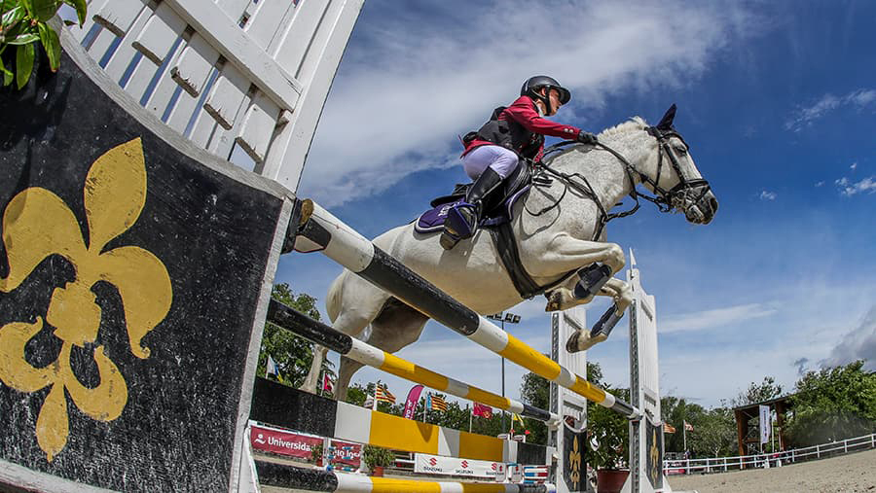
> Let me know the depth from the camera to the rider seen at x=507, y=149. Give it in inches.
I'd say 172.9in.
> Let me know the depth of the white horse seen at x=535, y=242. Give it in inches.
I'd say 166.3in.
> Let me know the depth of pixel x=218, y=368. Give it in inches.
I'd say 82.5in.
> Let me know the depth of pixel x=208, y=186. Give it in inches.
I'd say 84.2in.
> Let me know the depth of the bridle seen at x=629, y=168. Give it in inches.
I'd say 188.8in.
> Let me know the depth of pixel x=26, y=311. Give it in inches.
I'd say 73.7in.
